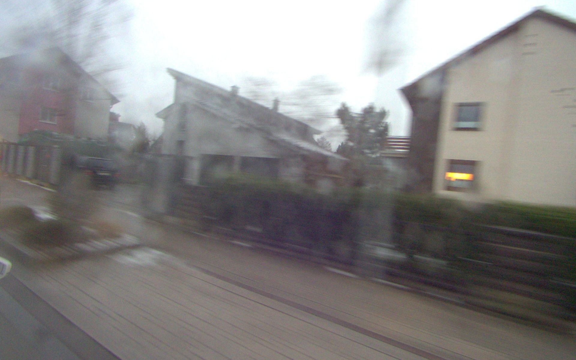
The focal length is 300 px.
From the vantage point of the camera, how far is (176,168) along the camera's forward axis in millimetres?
7244

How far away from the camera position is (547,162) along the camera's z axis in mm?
12924

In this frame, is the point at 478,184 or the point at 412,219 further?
the point at 478,184

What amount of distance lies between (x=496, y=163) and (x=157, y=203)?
14709 mm

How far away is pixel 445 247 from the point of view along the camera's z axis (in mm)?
4664

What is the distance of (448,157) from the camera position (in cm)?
1494

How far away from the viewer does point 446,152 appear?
590 inches

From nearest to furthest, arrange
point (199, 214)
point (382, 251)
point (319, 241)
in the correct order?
point (382, 251)
point (319, 241)
point (199, 214)

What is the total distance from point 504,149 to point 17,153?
23.5m

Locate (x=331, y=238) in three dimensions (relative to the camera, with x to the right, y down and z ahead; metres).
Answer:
(0.80, 0.94, 5.69)

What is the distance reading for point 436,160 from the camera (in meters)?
15.2

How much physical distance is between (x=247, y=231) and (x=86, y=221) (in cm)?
316

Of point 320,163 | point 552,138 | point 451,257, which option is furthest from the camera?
point 552,138

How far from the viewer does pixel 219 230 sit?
6759 mm

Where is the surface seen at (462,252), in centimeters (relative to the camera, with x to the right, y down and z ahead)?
(267, 95, 456)

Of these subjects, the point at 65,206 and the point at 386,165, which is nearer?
the point at 386,165

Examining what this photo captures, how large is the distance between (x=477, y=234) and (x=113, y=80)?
6679 millimetres

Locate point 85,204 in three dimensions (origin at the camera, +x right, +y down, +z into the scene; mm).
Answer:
(-3918, 305, 5688)

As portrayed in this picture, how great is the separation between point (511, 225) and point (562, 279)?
33.5 inches

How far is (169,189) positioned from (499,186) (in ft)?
47.3

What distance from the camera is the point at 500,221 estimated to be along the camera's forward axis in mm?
4421

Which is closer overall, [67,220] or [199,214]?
[67,220]

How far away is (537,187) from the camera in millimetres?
13062
